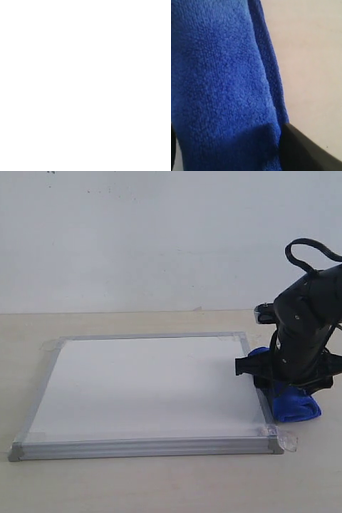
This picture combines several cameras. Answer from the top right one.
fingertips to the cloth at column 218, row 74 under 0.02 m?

Nope.

